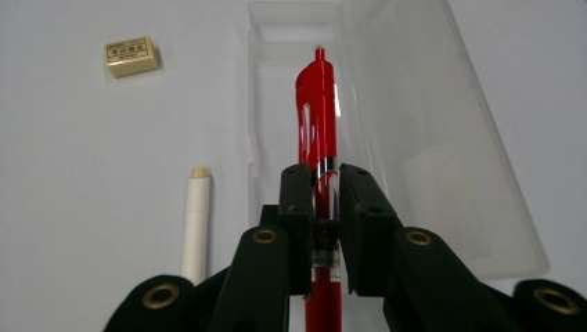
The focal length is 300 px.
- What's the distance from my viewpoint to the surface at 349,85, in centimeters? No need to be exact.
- Maybe 23 centimetres.
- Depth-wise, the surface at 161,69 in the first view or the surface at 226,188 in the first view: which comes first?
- the surface at 226,188 in the first view
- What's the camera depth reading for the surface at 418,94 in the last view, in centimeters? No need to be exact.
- The surface at 418,94 in the last view sits about 23 centimetres away.
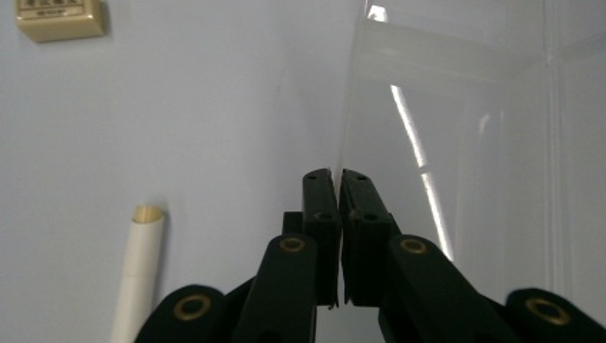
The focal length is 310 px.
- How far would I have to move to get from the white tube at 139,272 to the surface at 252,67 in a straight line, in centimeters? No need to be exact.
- roughly 11 centimetres
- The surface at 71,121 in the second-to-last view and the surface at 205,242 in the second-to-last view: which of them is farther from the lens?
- The surface at 71,121 in the second-to-last view is the farther one.
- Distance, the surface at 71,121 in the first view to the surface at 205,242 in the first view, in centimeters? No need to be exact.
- Straight line: 13 centimetres.
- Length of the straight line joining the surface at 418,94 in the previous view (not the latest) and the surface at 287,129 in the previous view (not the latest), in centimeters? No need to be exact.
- My estimate is 10 centimetres.
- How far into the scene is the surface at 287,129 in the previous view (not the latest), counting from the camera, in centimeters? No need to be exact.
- About 21 centimetres.
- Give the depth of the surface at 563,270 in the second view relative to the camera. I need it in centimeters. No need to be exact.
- I'd estimate 10 centimetres.
